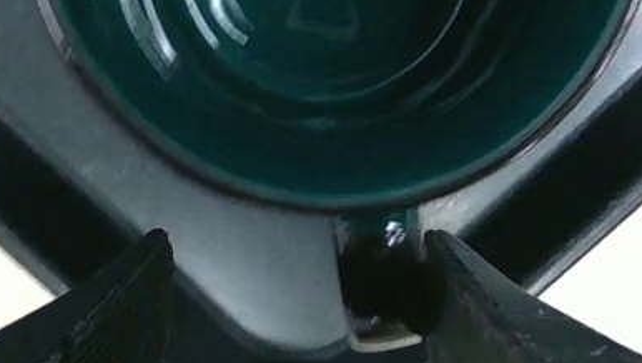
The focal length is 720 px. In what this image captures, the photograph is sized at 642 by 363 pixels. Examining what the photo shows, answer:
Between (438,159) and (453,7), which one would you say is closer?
(438,159)

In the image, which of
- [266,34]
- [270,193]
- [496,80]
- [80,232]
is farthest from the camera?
[80,232]

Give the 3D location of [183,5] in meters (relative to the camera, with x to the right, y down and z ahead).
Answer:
(-0.029, -0.037, 0.151)

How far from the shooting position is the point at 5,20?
183 mm

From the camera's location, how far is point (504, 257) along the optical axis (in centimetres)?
18.6

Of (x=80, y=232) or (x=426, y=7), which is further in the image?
(x=80, y=232)

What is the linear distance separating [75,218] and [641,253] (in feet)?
0.503

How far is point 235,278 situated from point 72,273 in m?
0.044

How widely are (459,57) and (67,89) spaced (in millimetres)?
103

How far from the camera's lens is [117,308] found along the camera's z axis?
10.1 cm

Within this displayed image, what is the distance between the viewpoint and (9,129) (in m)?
0.189

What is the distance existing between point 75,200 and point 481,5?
11.5 centimetres

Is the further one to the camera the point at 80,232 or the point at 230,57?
the point at 80,232

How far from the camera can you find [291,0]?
16.0 centimetres

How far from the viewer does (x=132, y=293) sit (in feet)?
0.359

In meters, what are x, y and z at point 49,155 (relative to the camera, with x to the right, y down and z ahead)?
(-0.074, -0.007, 0.191)

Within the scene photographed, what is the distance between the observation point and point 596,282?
202 mm

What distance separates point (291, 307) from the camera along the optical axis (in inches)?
7.96

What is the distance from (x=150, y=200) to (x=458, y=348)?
4.13 inches

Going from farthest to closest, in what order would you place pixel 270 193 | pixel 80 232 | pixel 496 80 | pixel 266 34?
pixel 80 232 → pixel 266 34 → pixel 496 80 → pixel 270 193

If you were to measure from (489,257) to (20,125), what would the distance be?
5.08 inches

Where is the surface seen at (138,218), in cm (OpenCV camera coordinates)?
(-5.0, 1.0, 19.6)

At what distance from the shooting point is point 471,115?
0.442ft
